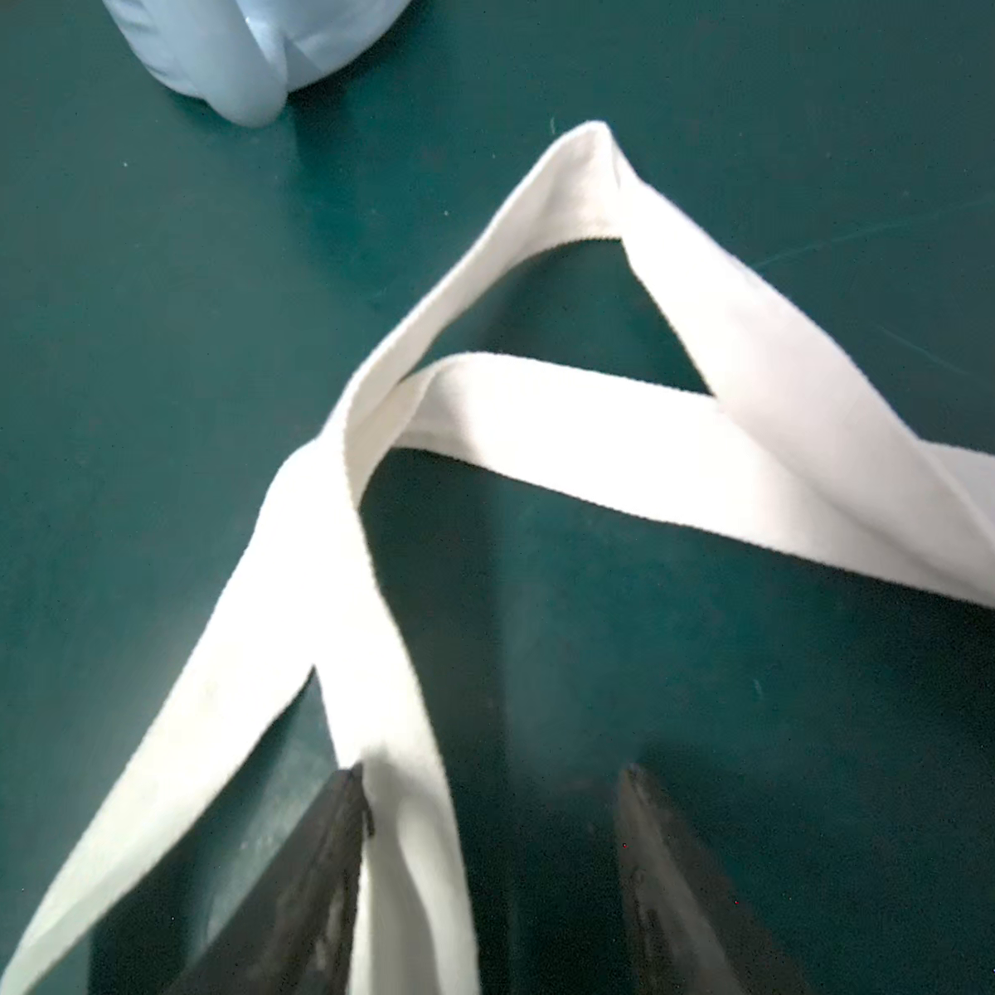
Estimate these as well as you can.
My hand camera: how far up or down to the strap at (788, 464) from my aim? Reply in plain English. A correction of 1.6 in up.
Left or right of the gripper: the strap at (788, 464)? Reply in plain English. My answer: right.
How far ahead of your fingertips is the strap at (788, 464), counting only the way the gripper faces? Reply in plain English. The strap at (788, 464): 1.6 in.
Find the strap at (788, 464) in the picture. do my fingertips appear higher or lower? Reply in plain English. In the picture, the fingertips appear lower than the strap at (788, 464).
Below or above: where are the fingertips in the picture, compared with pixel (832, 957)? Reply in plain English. The fingertips appear above pixel (832, 957) in the picture.
